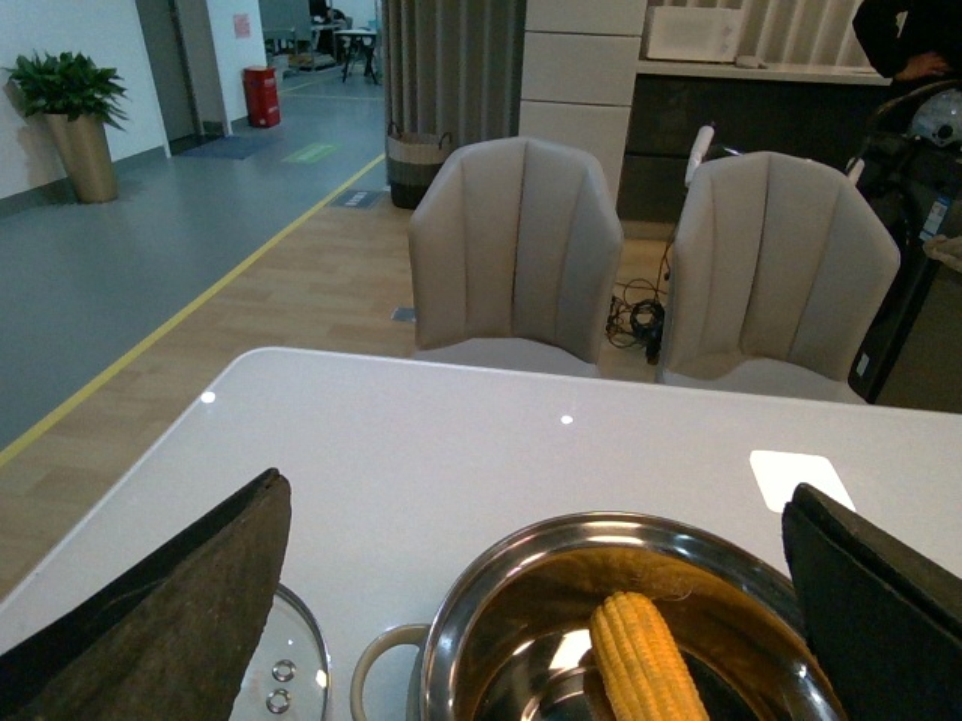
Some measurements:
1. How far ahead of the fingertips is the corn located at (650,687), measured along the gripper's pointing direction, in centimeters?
Approx. 13.1 cm.
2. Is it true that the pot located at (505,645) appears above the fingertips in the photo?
No.
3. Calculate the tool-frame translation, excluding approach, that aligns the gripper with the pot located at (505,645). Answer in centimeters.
Move the gripper 0.8 cm right and 26.8 cm down.
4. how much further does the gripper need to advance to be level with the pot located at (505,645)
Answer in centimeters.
I'd say 16.1 cm.
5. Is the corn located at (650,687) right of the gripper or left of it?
Should be right.
